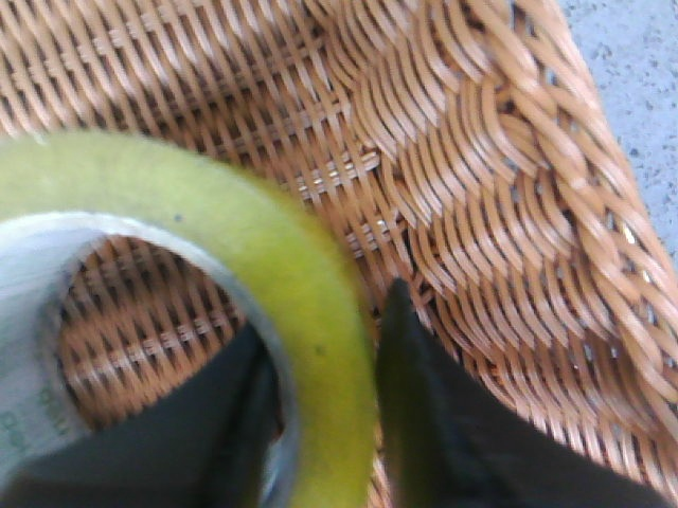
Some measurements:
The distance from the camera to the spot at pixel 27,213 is 10.0 cm.
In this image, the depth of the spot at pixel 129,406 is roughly 16.4 cm.
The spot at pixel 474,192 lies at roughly 12.9 cm from the camera.
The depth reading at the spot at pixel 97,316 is 16.4 cm.
